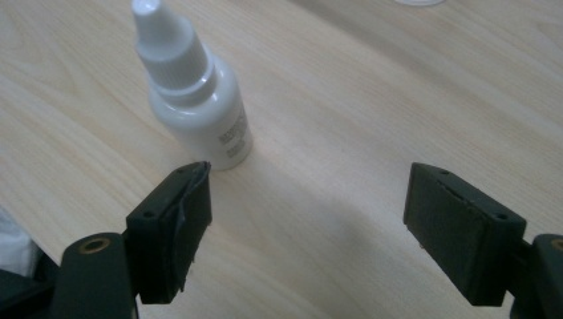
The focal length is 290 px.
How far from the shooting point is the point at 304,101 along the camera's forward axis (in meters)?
0.147

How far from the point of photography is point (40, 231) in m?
0.130

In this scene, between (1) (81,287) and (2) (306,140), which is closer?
(1) (81,287)

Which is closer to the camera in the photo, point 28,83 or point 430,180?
point 430,180

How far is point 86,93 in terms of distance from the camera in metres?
0.151

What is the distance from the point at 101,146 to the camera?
14.2 centimetres

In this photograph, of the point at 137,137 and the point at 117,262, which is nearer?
the point at 117,262

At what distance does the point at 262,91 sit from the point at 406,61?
79 mm

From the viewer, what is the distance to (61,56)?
158mm

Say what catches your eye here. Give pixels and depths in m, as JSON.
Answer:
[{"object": "dropper bottle", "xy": [193, 93], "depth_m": 0.082}]

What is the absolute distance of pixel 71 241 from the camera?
128 mm

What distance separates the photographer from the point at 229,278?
4.84 inches

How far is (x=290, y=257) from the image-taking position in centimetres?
12.5

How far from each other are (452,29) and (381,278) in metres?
0.138

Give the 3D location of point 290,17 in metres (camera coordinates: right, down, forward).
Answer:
(0.005, -0.080, 0.163)

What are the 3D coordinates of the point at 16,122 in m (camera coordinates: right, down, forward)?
(-0.135, -0.019, 0.147)

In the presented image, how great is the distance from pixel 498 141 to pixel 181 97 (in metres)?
0.147

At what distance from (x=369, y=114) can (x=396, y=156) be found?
24mm
